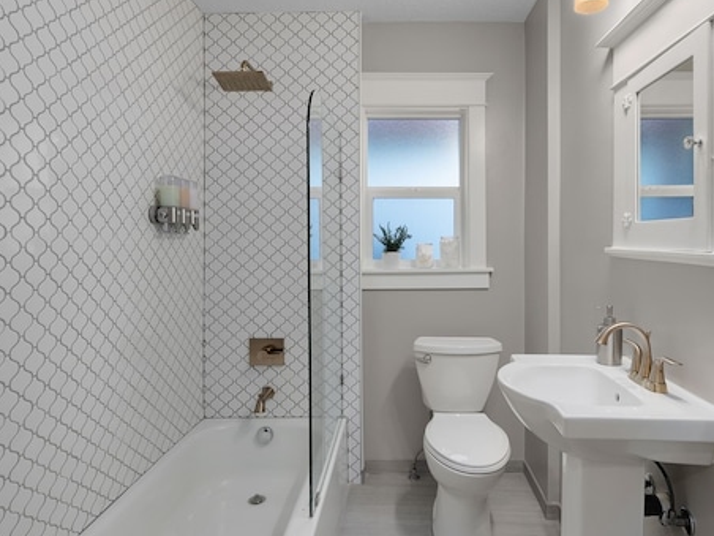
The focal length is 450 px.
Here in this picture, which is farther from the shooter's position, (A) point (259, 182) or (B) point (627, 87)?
(A) point (259, 182)

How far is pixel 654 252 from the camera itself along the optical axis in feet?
4.16

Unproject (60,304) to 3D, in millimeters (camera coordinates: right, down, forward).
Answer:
(-924, 109, 1538)

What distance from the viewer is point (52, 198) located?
149cm

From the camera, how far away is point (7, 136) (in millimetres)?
1310

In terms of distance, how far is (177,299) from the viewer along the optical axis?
7.49ft

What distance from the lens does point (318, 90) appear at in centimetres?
243

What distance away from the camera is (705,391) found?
3.68 ft

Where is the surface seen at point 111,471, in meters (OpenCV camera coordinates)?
(-0.89, 0.74, 1.81)

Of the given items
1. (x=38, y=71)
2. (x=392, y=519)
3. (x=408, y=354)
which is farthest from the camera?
(x=408, y=354)

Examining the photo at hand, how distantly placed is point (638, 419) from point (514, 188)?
5.56 feet

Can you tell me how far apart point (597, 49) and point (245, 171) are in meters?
1.77

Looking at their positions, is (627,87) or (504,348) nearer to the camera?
(627,87)

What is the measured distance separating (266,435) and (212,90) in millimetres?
1848

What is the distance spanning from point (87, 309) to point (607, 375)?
5.70 feet

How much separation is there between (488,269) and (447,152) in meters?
0.74

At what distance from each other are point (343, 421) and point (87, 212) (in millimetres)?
1541

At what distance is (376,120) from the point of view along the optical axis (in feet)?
8.73

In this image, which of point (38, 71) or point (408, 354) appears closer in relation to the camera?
point (38, 71)

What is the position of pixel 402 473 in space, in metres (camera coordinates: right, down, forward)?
(0.27, 1.15, 2.61)

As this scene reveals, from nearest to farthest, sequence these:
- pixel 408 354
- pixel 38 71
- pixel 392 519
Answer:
1. pixel 38 71
2. pixel 392 519
3. pixel 408 354

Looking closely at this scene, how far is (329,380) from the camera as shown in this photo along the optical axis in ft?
6.85

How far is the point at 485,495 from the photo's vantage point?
6.06 feet
